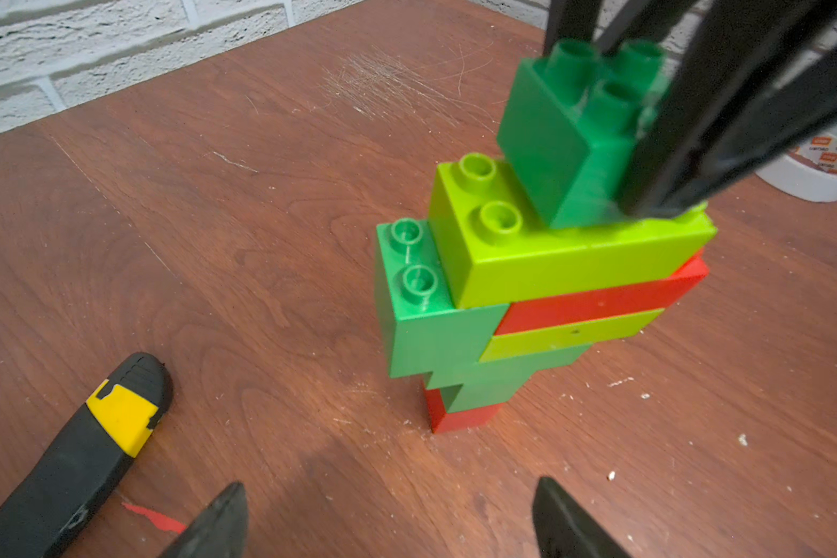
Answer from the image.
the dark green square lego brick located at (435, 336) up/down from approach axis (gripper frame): 33 mm up
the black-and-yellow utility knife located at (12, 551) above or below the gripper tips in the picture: Below
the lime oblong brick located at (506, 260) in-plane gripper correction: 24 mm right, 58 mm up
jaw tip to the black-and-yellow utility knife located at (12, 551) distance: 187 mm
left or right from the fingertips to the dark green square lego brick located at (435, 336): Right
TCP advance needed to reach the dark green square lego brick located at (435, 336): 19 mm
